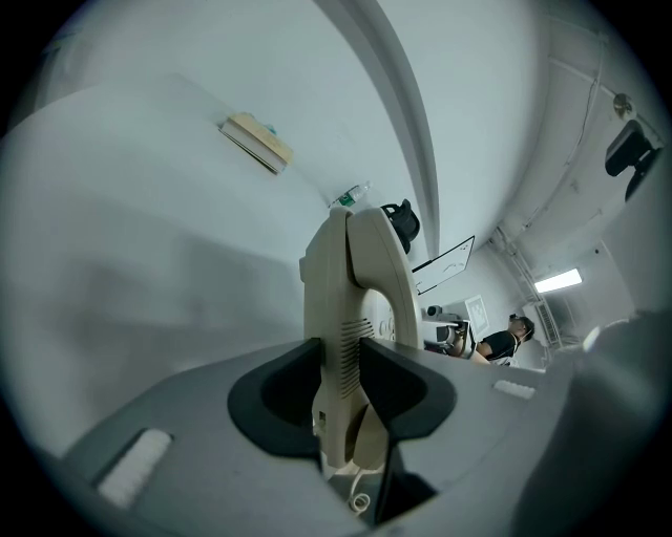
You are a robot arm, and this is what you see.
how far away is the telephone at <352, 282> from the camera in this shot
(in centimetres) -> 10.6cm
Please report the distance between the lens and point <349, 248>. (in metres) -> 0.109m
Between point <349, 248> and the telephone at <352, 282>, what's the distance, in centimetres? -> 2.4cm
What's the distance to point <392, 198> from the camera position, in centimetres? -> 127.9cm
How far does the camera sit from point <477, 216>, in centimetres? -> 176.1cm
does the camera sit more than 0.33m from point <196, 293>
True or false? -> false
